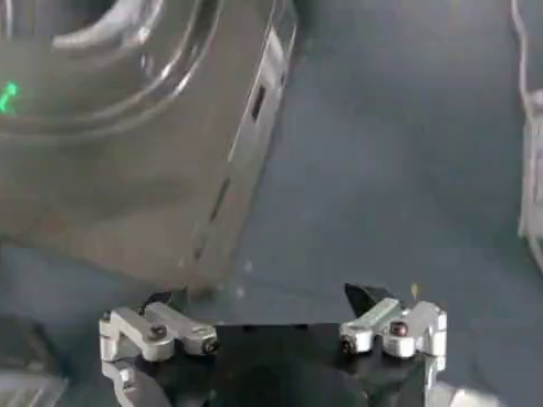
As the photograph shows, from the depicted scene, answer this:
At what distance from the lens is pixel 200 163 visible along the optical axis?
498 millimetres

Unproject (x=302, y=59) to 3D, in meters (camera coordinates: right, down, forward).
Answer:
(0.057, -0.270, 0.691)

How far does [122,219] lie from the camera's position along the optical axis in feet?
1.418

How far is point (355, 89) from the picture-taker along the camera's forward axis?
0.625m

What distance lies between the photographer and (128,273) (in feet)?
1.508

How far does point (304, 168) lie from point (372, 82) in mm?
183

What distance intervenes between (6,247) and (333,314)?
816mm

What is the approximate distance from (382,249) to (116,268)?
0.358 m

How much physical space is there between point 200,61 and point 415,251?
0.376 m

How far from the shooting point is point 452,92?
1.844 feet

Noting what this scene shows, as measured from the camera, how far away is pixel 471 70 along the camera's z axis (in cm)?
56.3

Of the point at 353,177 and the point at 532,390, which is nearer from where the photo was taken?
the point at 532,390

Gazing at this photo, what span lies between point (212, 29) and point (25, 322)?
25.63 inches

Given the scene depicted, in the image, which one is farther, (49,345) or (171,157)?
(49,345)

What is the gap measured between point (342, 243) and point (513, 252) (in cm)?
21.2

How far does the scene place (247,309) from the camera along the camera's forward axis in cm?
56.9

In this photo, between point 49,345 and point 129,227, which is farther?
point 49,345

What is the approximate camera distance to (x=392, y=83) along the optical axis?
60.6 centimetres

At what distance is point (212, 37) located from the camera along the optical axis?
1.486 feet

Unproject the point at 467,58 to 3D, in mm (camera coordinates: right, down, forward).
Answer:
(298, -222, 572)

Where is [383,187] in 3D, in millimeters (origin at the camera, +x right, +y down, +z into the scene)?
(165, -24, 554)
